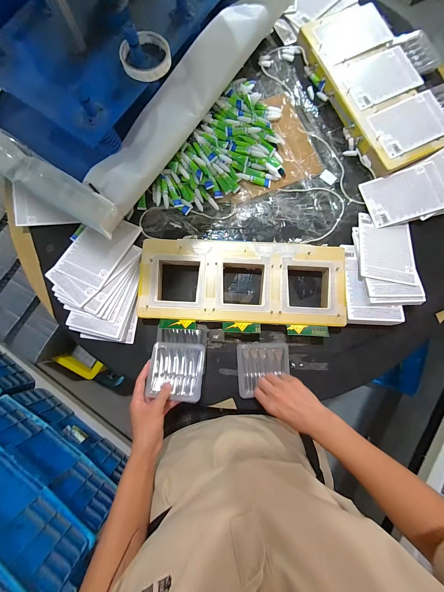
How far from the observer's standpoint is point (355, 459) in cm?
36.2

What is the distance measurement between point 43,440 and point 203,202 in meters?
0.633

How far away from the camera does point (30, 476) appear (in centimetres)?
44.3

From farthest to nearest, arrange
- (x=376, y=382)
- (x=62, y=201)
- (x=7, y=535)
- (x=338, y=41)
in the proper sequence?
(x=376, y=382), (x=338, y=41), (x=62, y=201), (x=7, y=535)

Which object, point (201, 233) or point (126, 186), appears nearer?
point (126, 186)

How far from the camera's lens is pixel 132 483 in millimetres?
366

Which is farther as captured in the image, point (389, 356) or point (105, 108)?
point (389, 356)

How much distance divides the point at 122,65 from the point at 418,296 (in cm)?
72.0

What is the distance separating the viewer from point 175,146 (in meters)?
0.522

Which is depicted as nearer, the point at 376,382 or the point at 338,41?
the point at 338,41

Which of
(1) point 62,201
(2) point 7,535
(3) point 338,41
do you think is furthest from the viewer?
(3) point 338,41

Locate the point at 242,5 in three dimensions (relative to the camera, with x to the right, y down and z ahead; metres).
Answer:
(0.044, -0.612, 0.513)

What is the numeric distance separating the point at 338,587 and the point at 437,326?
126.9 cm

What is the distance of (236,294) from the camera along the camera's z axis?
539mm

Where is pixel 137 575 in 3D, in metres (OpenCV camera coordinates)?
(-0.075, 0.250, 0.217)

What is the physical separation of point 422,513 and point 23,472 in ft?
2.070

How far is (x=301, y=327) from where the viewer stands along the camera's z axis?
49.2 cm

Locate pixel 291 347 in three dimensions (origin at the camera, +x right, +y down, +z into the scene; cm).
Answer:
(15.0, 11.2, 52.4)

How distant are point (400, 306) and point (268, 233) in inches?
12.37

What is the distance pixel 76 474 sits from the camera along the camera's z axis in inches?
20.19

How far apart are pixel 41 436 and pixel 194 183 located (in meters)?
0.657

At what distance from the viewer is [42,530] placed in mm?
391

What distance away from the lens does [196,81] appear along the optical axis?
0.496 metres
